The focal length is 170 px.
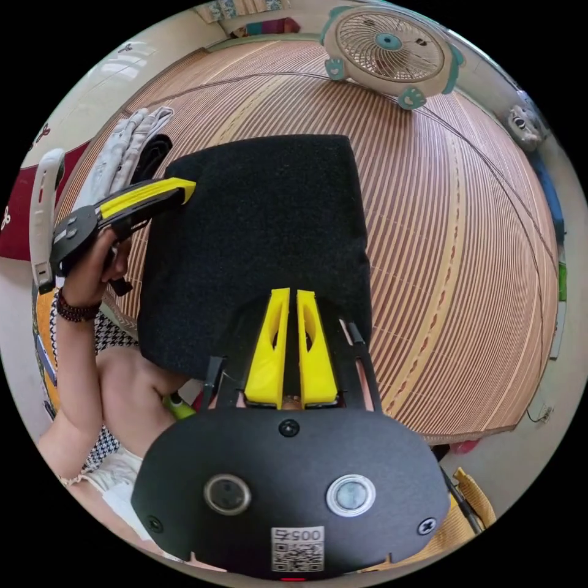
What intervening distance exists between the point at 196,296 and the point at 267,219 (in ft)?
0.457

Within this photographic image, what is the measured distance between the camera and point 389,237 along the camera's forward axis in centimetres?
20.3

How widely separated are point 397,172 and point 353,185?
0.364 ft

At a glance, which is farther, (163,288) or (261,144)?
(163,288)

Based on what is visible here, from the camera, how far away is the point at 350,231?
18.5cm

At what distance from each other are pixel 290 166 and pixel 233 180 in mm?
77

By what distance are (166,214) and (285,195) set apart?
0.623ft

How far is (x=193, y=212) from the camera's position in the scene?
0.202 meters

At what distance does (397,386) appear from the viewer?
218 mm

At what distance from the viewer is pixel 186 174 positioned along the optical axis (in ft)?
0.644

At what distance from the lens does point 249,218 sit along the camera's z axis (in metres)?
0.197

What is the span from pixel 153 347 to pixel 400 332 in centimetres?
38.3

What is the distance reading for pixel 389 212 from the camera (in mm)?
203

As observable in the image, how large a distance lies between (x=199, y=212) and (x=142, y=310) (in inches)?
7.55

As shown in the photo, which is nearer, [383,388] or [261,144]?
[261,144]

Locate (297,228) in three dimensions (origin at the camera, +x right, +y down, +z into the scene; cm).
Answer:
(0.2, -8.1, 19.3)

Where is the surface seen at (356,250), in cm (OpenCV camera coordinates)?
(6.9, -5.3, 18.4)

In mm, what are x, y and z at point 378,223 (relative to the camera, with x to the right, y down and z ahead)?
(112, -100, 204)

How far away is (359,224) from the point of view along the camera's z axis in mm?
182

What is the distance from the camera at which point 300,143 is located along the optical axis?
0.570ft
